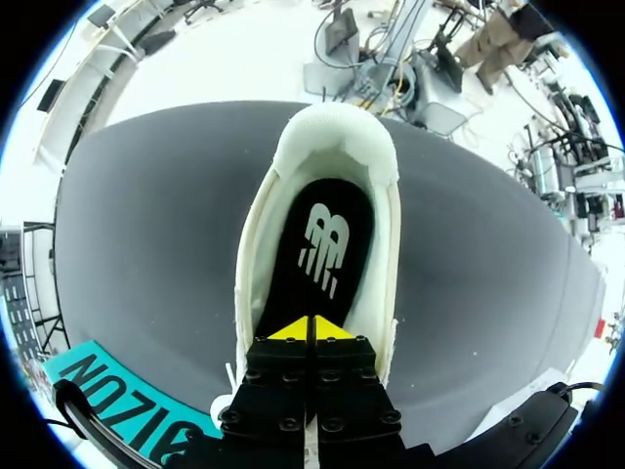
The black insole at (322, 244) is how far from the camera in m? Use a full sentence. From the viewpoint of this photo, the black insole at (322, 244) is 0.128 m away.
Which is farther away in this picture, the spot at pixel (453, 297) or the spot at pixel (441, 129)? Use a full sentence. Comparing the spot at pixel (453, 297) with the spot at pixel (441, 129), the object at greater depth is the spot at pixel (441, 129).
Tell me the distance from the viewpoint to the spot at pixel (207, 203). Answer in m. Use a full sentence. From the viewpoint of this photo, the spot at pixel (207, 203) is 0.176 m away.
Give the depth of the spot at pixel (474, 270) relative to the camera. Answer in m. Use a full sentence. From the viewpoint of this photo, the spot at pixel (474, 270) is 0.177 m away.
Find the distance between the spot at pixel (218, 360) and the camera. Answer in m. Use a full sentence. The spot at pixel (218, 360) is at a depth of 0.176 m.
Camera distance of the spot at pixel (166, 362) in m? Use a full sentence. The camera is separated from the spot at pixel (166, 362) by 0.176 m.
